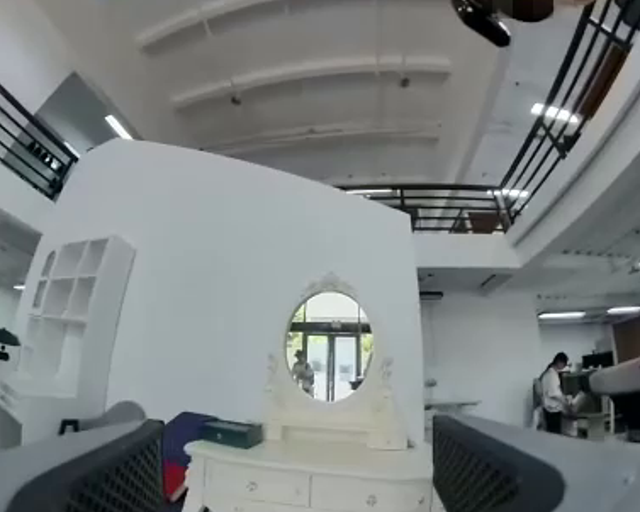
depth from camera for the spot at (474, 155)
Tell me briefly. Somewhere near 4.57 meters.
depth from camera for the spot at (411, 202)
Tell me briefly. Somewhere near 3.68 meters.
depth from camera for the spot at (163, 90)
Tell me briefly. Somewhere near 4.40 meters.
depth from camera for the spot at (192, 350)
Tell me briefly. Somewhere near 1.29 meters.
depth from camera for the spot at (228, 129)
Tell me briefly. Somewhere near 5.38 meters.
